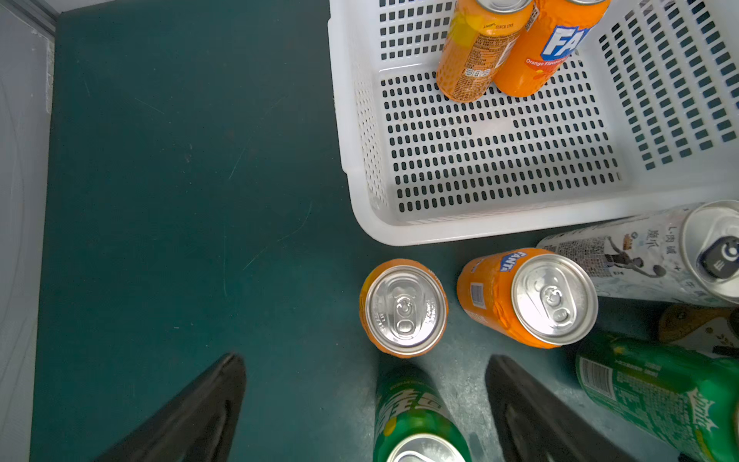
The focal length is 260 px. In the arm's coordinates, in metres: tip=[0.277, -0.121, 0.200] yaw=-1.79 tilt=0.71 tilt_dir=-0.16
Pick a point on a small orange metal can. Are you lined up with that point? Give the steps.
Small orange metal can: at (404, 307)
Where the gripper would land if lowered straight down: (372, 335)
Gap right in the picture ≈ 0.021 m
Gap up in the picture ≈ 0.016 m
Picture right, in the arm's axes = (cos(yaw), sin(yaw)) = (cos(-1.79), sin(-1.79)) = (-0.217, -0.976)
Picture up, in the arm's axes = (-sin(yaw), cos(yaw)) = (0.976, -0.217)
Move = gap right × picture right + gap up × picture up = 0.021 × (-0.217, -0.976) + 0.016 × (0.976, -0.217) = (0.011, -0.024) m
Goal = tip + move = (0.277, -0.121) + (0.011, -0.024) = (0.288, -0.145) m
Distance to move = √(0.011² + (-0.024)²) = 0.026 m
Lined up (within 0.02 m)? 0.026 ≥ 0.02, so no
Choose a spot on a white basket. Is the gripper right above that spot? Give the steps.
White basket: at (619, 143)
Where the gripper would land if lowered straight down: (372, 335)
Gap right in the picture ≈ 0.278 m
Gap up in the picture ≈ 0.175 m
Picture right, in the arm's axes = (cos(yaw), sin(yaw)) = (cos(-1.79), sin(-1.79)) = (-0.217, -0.976)
Picture up, in the arm's axes = (-sin(yaw), cos(yaw)) = (0.976, -0.217)
Move = gap right × picture right + gap up × picture up = 0.278 × (-0.217, -0.976) + 0.175 × (0.976, -0.217) = (0.110, -0.309) m
Goal = tip + move = (0.277, -0.121) + (0.110, -0.309) = (0.387, -0.430) m
Distance to move = √(0.110² + (-0.309)²) = 0.328 m
Lined up (within 0.02 m)? 0.328 ≥ 0.02, so no
